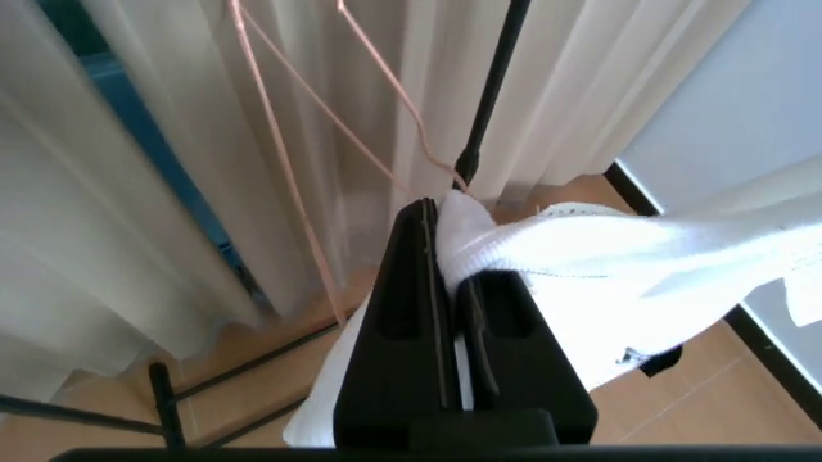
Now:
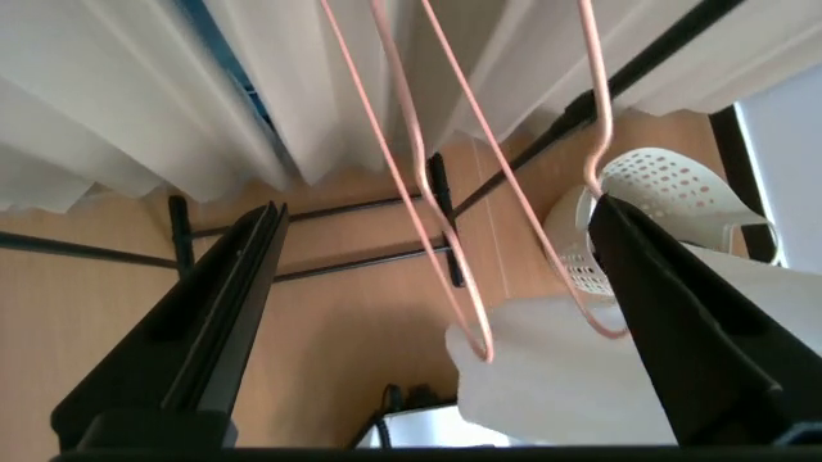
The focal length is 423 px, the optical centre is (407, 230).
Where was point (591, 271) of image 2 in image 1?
hidden
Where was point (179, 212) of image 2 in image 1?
[160, 378]
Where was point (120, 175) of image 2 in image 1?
[102, 350]
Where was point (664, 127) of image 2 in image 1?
[571, 190]
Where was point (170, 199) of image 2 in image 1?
[150, 368]
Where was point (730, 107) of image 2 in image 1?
[614, 164]
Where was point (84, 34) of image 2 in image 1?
[82, 212]
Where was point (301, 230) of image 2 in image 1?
[283, 363]
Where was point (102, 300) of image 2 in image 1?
out of view
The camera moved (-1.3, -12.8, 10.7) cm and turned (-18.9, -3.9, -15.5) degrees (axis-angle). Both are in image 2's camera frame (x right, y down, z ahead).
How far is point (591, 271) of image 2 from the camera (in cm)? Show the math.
In image 1: hidden, so can't triangulate
Depth: about 99.7 cm
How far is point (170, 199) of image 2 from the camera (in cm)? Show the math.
In image 1: (150, 368)
Lens distortion: small
Without the rotation = (150, 368) rotated by (18.9, 3.9, 15.5) degrees = (186, 159)
Shift in y = 159 - 199 = -40 px
Pixels from centre = 159 - 230 = -71 px
Depth = (focal length * move down - pixels from centre * move ahead) / shift = (423 * (-12.8) - (-71) * 10.7) / (-40) = (-5414.4 - (-759.7)) / (-40) = -4654.7 / (-40) = 116.4 cm
